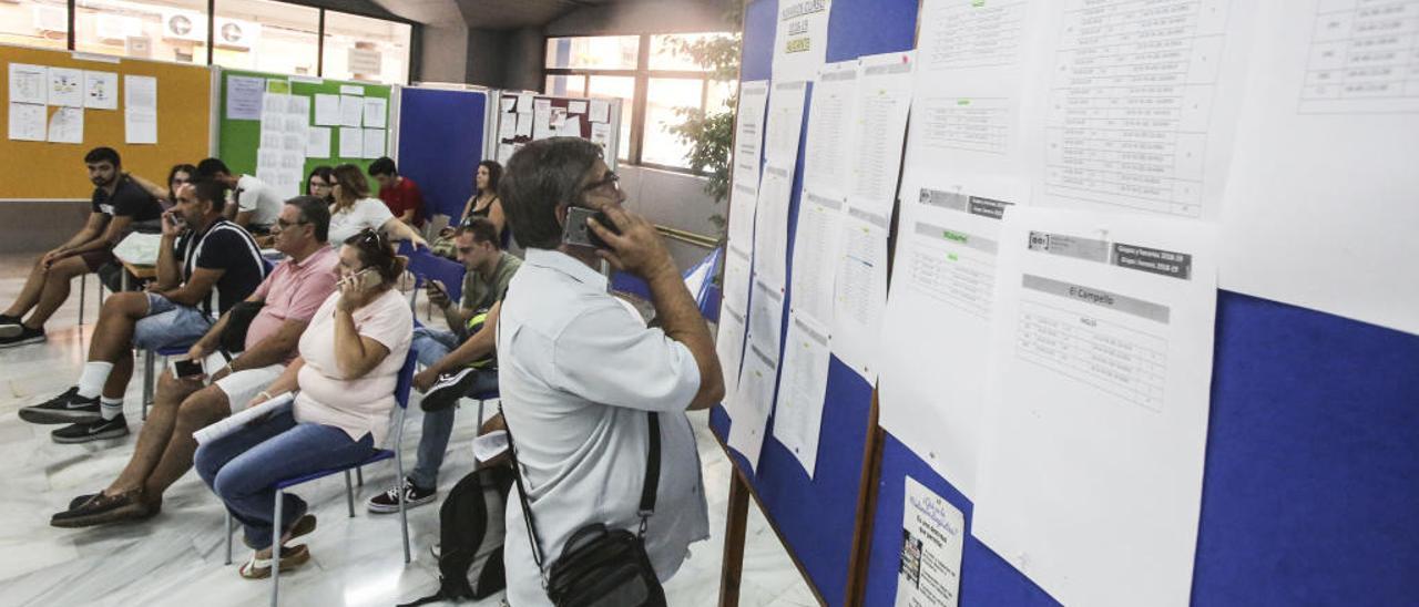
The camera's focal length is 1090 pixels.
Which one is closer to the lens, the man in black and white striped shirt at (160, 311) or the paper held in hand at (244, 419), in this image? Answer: The paper held in hand, I think.
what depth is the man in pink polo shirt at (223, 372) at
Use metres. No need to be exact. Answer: Maybe 3.40 metres.
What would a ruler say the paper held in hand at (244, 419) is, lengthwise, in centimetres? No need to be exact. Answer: It's about 28 centimetres long.
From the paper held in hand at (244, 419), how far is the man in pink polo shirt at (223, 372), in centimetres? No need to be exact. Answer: About 61 centimetres apart.
